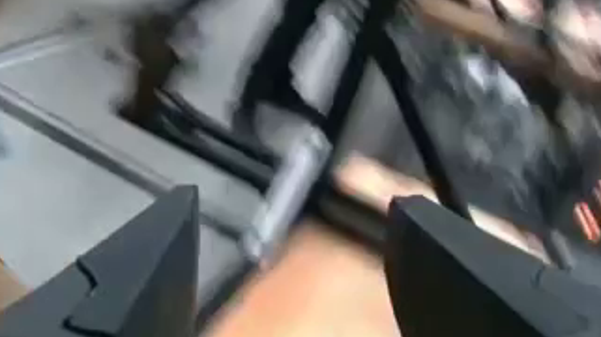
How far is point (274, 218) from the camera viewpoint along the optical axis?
0.654 metres

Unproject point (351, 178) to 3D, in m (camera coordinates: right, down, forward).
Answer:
(0.065, 0.012, 0.827)

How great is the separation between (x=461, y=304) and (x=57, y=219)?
188.1 centimetres

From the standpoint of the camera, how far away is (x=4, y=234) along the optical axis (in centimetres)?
168.4

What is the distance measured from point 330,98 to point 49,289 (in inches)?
23.77

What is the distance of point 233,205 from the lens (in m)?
0.703

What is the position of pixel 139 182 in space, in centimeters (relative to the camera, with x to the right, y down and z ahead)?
(-55.3, 4.7, 205.5)

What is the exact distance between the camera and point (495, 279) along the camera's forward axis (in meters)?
0.075

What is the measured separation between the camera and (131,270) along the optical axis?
7.3cm

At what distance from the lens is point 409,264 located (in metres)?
0.096

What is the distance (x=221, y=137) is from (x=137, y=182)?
1.352 m

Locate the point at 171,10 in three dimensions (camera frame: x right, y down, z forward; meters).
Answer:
(-0.163, -0.199, 0.740)

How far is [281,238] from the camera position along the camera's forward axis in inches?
25.68

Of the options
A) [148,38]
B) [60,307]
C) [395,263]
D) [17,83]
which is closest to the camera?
[60,307]

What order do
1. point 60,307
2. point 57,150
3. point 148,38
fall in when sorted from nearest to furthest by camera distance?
1. point 60,307
2. point 148,38
3. point 57,150

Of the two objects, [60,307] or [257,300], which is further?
[257,300]

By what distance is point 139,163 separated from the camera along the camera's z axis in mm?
2144

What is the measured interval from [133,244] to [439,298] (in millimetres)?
42

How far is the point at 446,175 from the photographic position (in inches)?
25.51

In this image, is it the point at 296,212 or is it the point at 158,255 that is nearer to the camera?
the point at 158,255

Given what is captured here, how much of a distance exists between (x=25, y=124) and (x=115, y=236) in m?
2.294

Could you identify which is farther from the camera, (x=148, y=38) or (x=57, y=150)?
(x=57, y=150)
